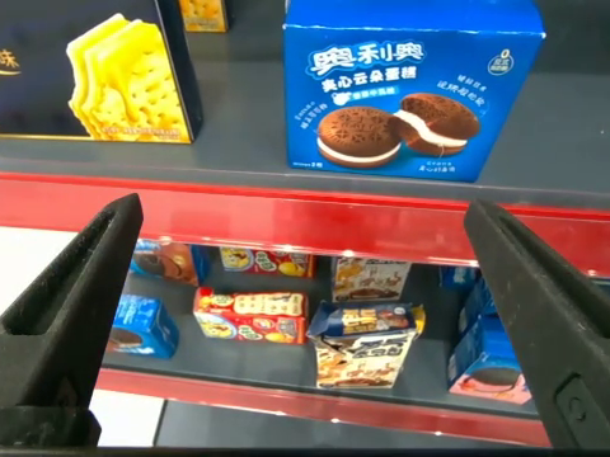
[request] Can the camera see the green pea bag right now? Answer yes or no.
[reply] no
